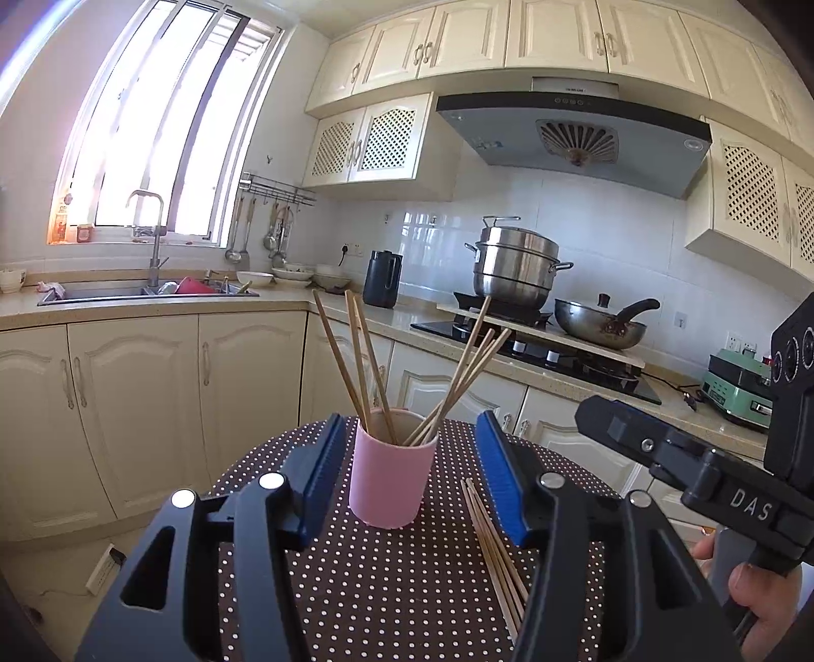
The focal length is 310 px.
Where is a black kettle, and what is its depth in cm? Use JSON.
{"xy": [382, 276], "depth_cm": 125.8}
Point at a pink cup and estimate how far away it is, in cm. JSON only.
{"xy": [388, 474], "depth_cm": 27.5}
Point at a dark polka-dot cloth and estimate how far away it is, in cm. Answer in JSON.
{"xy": [408, 594], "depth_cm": 21.0}
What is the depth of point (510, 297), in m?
0.935
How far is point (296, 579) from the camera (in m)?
0.202
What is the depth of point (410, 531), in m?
0.294
